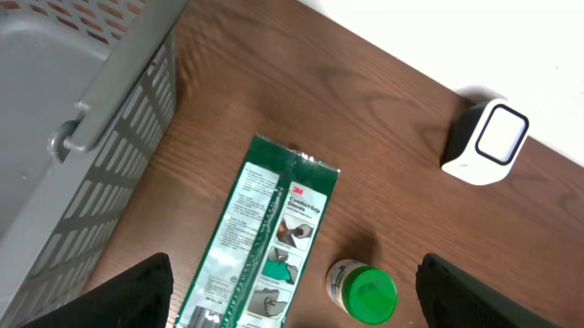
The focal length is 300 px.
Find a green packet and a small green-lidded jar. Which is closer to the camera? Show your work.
Green packet: at (252, 265), depth ≈ 39.5 cm
Small green-lidded jar: at (361, 288), depth ≈ 35.8 cm
Depths: 35.8 < 39.5
Closer: small green-lidded jar
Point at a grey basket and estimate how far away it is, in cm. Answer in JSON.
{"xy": [88, 95], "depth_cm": 13.7}
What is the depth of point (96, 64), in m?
0.375
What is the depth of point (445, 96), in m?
0.540
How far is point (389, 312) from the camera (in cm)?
36.1
